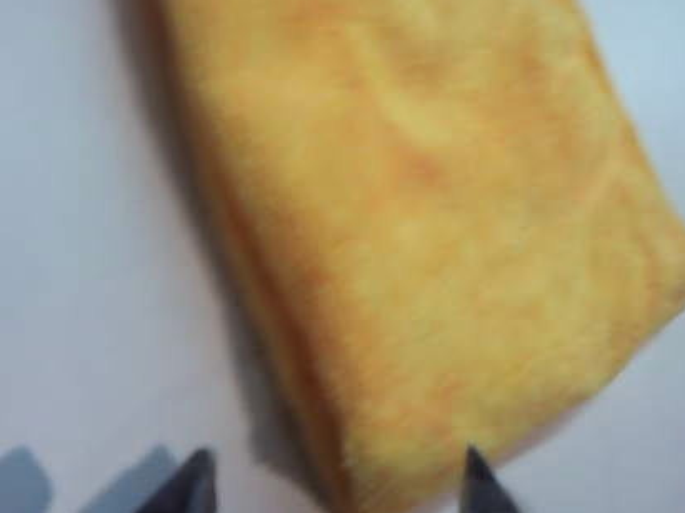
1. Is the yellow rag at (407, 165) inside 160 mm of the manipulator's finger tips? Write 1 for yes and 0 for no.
1
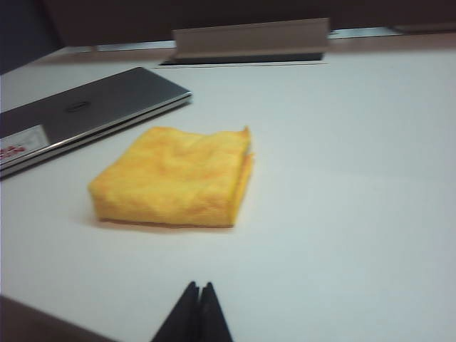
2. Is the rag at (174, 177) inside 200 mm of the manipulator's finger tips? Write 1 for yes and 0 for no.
0
